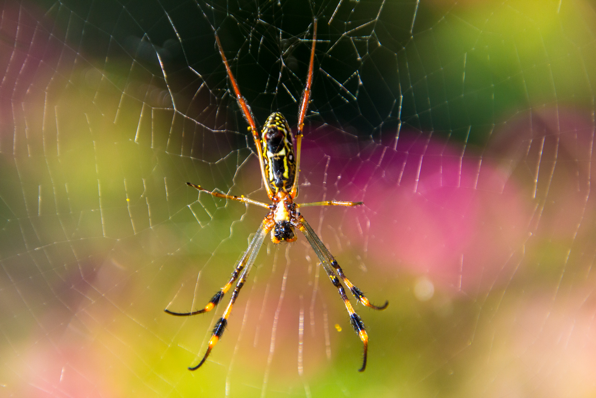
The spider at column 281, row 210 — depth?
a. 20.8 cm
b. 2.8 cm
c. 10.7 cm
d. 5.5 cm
c

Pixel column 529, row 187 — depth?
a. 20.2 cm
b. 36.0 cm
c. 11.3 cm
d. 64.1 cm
c

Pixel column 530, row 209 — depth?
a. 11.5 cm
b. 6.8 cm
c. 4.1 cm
a

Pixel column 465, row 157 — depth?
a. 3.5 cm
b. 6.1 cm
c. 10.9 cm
c

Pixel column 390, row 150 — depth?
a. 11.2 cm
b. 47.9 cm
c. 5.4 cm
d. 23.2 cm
a

